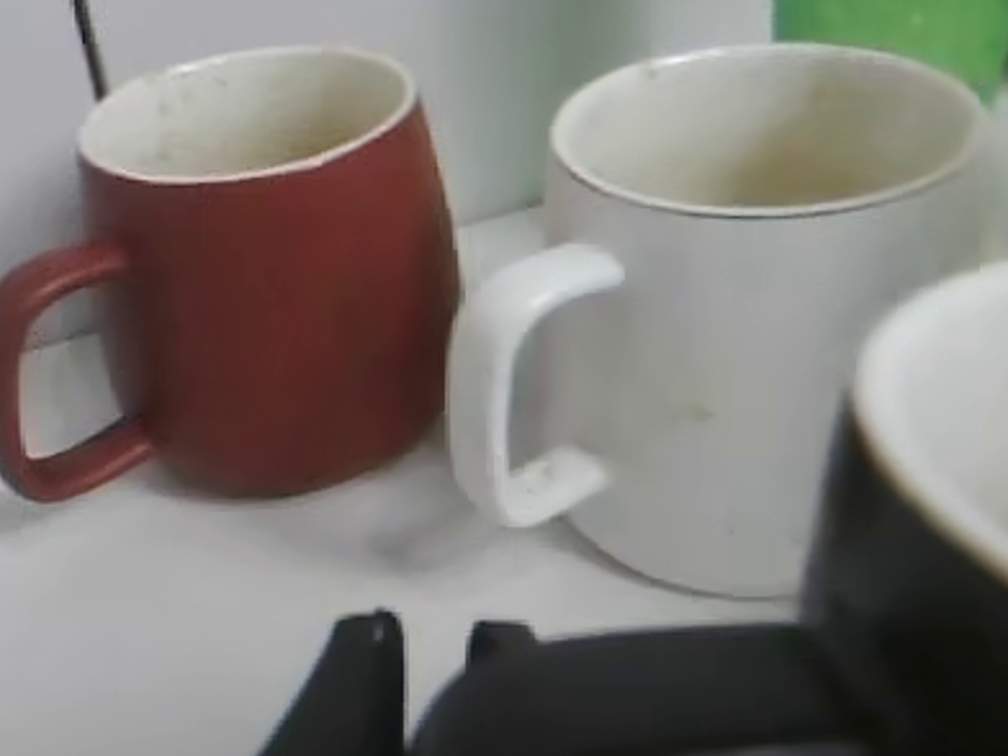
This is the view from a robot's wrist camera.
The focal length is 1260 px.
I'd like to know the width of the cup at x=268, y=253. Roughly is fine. about 10 cm
